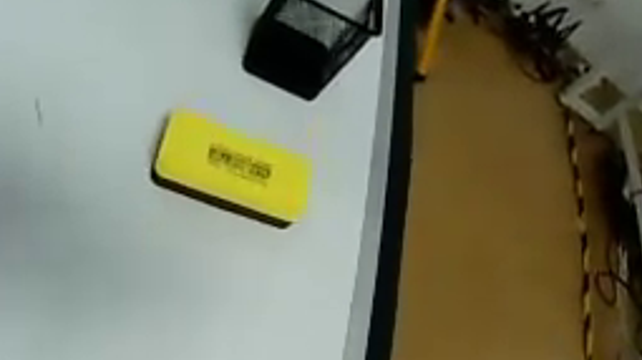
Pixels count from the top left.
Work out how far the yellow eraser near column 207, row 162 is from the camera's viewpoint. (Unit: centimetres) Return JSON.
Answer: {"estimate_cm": 35.1}
